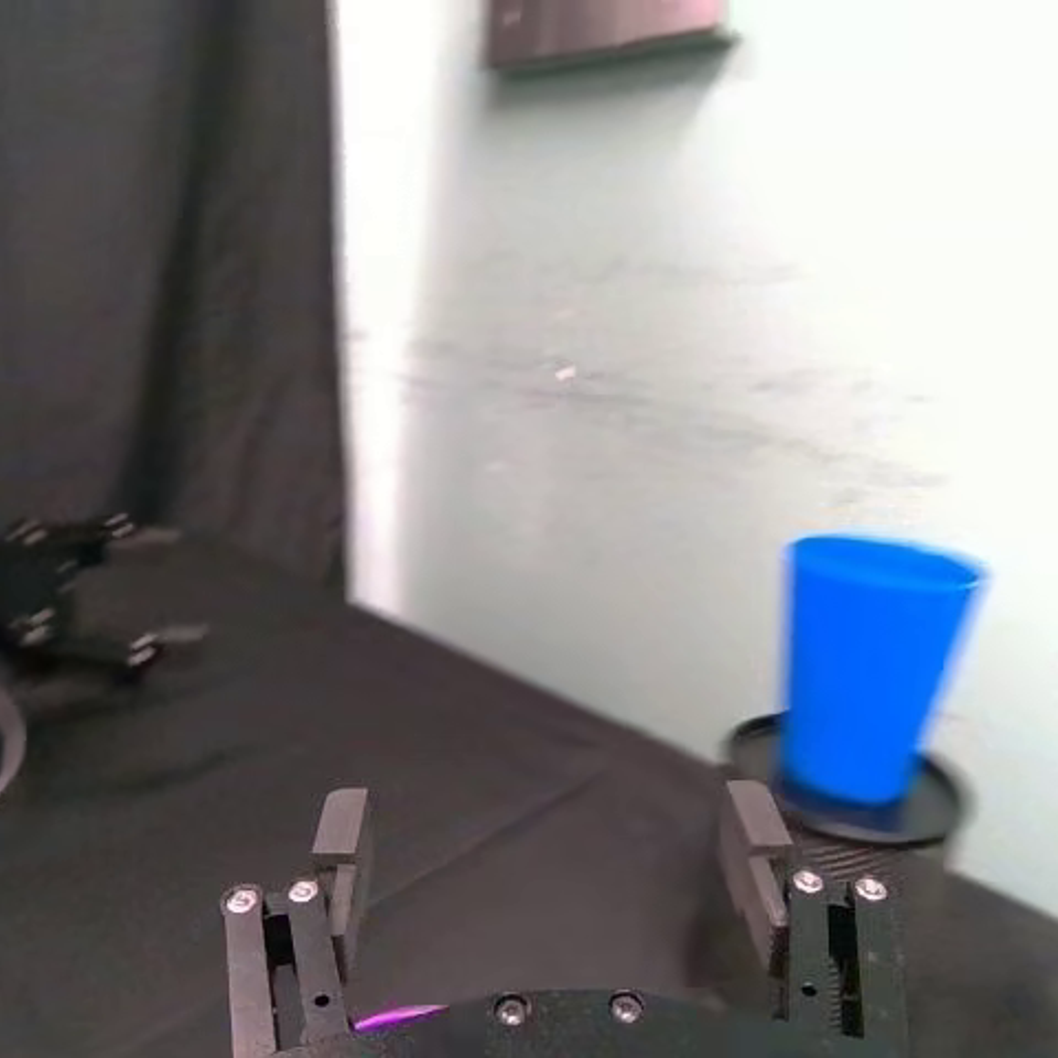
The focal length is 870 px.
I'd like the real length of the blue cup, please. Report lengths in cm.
I'd put the blue cup at 9.6 cm.

